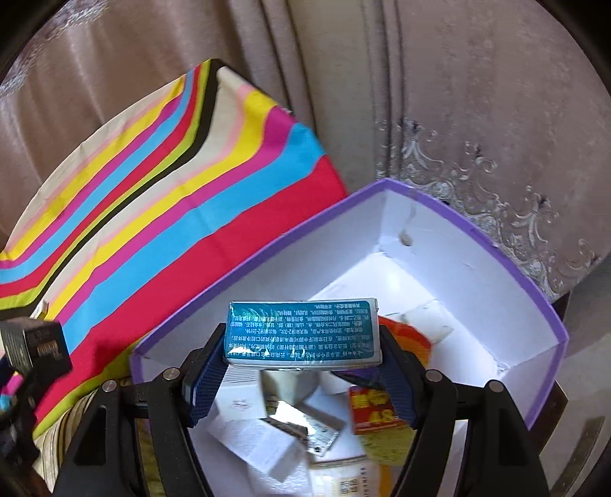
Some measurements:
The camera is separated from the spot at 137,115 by 40.6 centimeters.
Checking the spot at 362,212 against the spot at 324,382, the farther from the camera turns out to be the spot at 362,212.
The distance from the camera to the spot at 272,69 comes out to 42.2 centimeters.
